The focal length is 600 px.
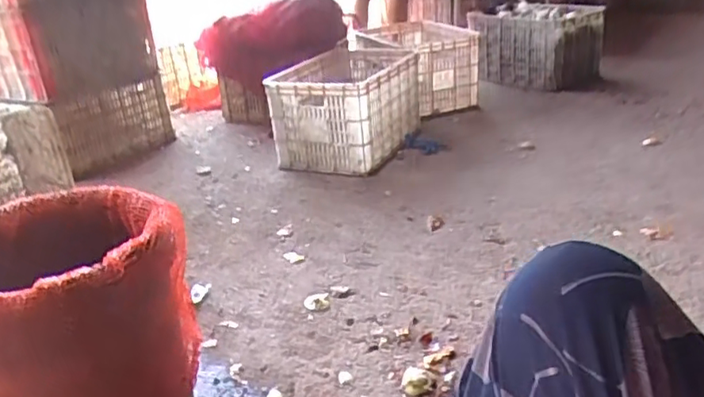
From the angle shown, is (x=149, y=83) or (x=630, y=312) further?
(x=149, y=83)

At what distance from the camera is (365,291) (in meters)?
1.217

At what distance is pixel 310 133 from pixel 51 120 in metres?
0.665

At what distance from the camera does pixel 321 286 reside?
4.039ft

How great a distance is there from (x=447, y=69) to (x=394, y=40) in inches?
8.98

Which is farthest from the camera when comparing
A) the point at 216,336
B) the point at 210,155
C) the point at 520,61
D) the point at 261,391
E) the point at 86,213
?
the point at 520,61

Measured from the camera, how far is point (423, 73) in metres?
2.061

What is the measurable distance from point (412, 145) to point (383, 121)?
22.8cm

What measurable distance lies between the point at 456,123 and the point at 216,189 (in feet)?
2.887

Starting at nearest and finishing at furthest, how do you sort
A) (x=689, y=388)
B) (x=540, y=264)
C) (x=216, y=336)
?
(x=689, y=388), (x=540, y=264), (x=216, y=336)

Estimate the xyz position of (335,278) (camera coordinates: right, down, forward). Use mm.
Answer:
(-34, 167, 1254)

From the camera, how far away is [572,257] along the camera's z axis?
450mm

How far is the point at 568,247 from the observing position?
0.459 m

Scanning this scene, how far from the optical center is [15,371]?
0.643 metres

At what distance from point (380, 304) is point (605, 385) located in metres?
0.801

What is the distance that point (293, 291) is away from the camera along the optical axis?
121.8 centimetres

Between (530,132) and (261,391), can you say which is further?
(530,132)

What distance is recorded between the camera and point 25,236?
2.715ft

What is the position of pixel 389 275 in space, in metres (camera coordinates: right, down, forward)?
(0.080, 0.163, 1.273)

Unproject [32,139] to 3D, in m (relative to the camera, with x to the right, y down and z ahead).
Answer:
(-0.793, -0.147, 1.488)

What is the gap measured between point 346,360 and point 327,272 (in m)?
0.270

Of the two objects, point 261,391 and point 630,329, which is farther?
point 261,391

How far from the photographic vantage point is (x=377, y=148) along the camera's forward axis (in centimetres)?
176.1
